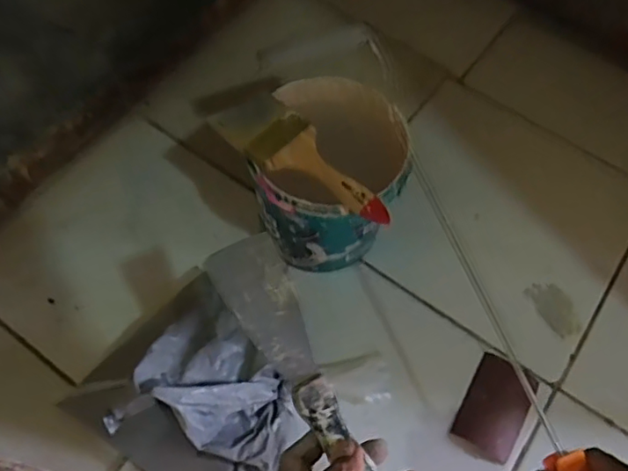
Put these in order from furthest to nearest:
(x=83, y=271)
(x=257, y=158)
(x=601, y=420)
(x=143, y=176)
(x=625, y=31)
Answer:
(x=625, y=31)
(x=143, y=176)
(x=83, y=271)
(x=601, y=420)
(x=257, y=158)

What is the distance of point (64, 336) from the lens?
2.117ft

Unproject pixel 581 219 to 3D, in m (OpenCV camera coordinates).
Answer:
(0.345, -0.021, 0.748)

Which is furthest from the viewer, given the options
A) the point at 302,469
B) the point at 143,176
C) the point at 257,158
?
the point at 143,176

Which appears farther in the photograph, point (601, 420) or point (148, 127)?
point (148, 127)

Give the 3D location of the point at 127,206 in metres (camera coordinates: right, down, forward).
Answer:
(-0.240, -0.037, 0.748)

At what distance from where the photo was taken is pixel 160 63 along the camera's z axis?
31.28 inches

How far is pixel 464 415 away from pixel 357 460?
333 millimetres

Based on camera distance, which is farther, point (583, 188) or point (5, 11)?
point (583, 188)

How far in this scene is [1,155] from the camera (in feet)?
2.160

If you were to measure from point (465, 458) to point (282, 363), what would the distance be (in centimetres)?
32.9

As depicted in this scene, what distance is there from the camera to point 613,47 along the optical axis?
865 millimetres

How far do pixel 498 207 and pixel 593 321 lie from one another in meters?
0.176

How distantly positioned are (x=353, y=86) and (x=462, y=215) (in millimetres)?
237

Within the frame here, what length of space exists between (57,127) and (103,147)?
78 millimetres

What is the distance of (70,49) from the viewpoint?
2.136 ft

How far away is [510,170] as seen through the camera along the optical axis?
2.558ft

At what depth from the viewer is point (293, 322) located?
380 mm

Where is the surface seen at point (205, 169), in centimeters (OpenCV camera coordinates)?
(-14.0, -8.6, 75.0)

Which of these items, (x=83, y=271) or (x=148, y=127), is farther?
(x=148, y=127)

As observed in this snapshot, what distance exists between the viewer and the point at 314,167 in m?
0.546

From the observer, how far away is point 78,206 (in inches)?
29.09

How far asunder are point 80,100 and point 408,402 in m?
0.525
